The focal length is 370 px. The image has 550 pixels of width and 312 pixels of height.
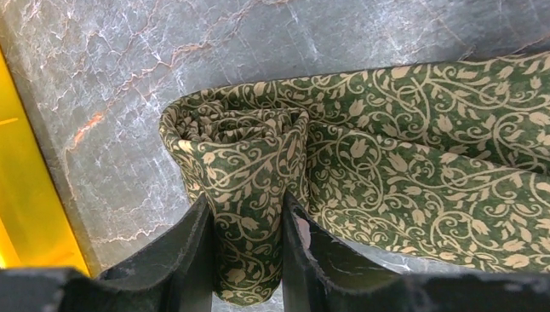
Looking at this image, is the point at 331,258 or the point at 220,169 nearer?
the point at 331,258

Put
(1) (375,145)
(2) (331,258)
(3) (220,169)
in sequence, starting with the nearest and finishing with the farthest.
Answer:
(2) (331,258) → (3) (220,169) → (1) (375,145)

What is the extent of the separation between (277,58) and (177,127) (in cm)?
5.0

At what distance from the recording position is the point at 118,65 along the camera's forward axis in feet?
0.680

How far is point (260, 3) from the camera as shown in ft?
0.479

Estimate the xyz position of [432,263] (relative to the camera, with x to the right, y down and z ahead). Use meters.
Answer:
(0.060, 0.041, 0.143)

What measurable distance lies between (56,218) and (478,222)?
0.321 m

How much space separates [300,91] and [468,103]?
5.8 cm

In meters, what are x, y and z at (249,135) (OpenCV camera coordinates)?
(-0.009, -0.008, 0.134)

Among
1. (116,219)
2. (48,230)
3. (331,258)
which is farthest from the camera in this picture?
(48,230)

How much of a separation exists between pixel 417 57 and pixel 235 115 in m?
0.068

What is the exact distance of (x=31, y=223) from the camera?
29.1 centimetres

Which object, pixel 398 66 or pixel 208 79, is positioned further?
pixel 208 79

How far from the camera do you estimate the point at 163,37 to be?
0.181m

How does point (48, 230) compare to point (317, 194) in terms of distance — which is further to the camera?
point (48, 230)

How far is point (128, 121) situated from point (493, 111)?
0.618 ft

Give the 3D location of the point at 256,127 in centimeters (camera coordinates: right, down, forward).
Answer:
(-0.7, -1.1, 13.7)

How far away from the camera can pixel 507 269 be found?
4.71 inches

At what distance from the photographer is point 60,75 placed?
247 millimetres

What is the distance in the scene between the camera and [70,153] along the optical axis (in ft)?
0.907

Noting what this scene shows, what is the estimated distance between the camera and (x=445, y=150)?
4.83 inches

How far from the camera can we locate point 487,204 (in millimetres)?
114

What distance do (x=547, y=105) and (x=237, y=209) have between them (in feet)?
0.294
